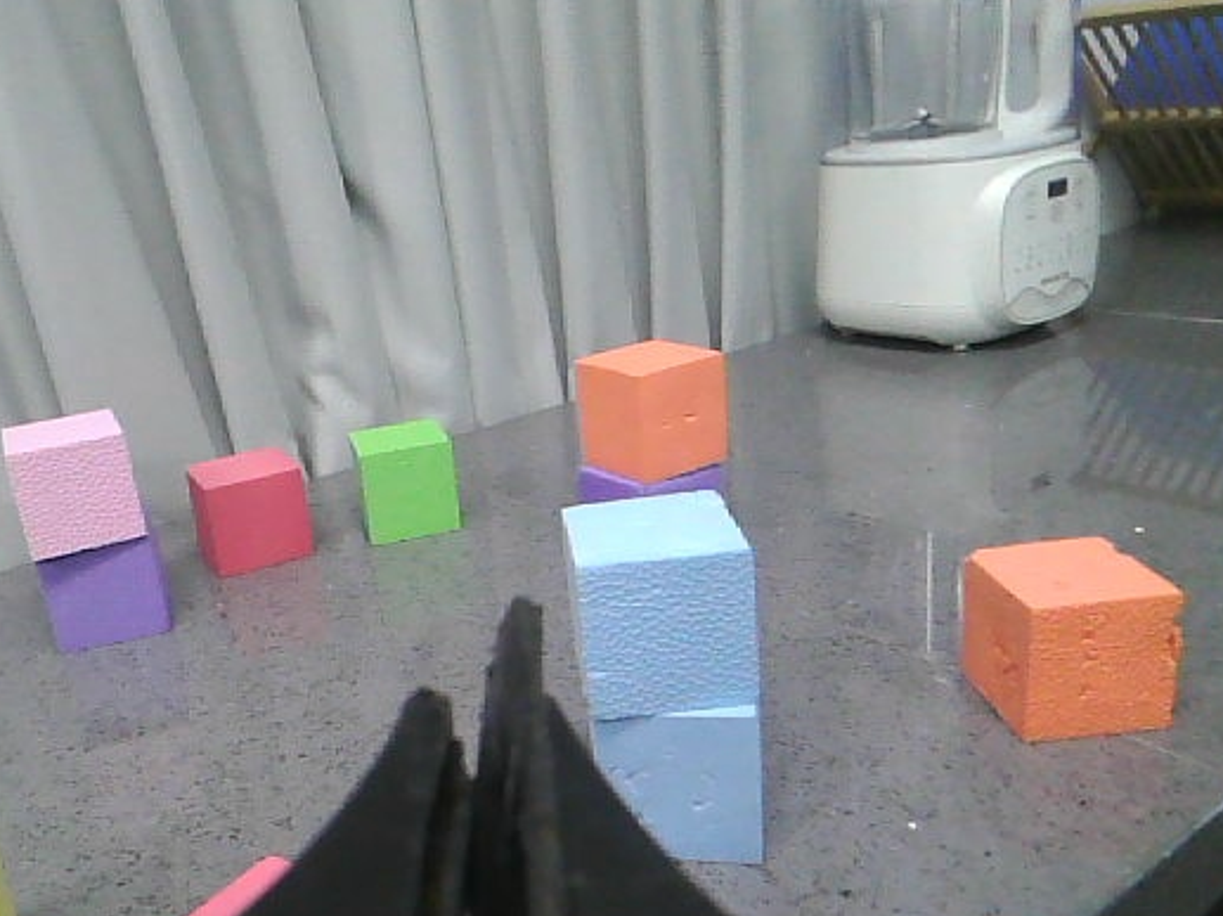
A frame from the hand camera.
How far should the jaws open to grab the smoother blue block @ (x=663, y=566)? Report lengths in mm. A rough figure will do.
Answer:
approximately 60 millimetres
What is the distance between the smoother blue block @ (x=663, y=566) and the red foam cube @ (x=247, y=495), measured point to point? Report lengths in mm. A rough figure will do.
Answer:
approximately 386 millimetres
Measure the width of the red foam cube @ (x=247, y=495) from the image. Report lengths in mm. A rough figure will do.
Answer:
approximately 68 millimetres
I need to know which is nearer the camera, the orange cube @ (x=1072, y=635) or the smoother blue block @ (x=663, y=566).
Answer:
the smoother blue block
